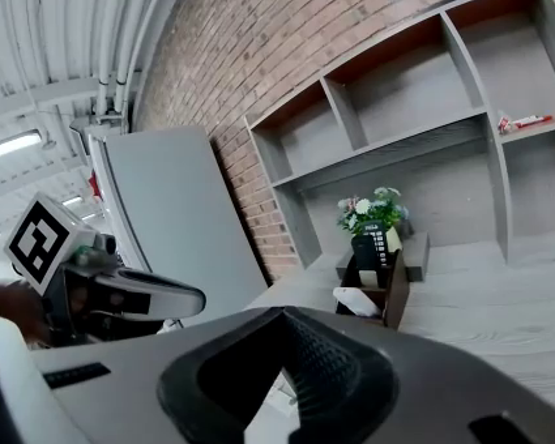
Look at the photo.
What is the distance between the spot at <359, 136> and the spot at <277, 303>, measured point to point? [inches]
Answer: 21.5in.
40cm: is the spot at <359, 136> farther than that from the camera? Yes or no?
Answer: Yes.
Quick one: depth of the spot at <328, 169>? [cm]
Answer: 63.0cm.
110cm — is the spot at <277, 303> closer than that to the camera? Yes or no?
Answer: Yes.
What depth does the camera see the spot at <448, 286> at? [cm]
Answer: 34.3cm.
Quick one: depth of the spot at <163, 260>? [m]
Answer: 0.766m.
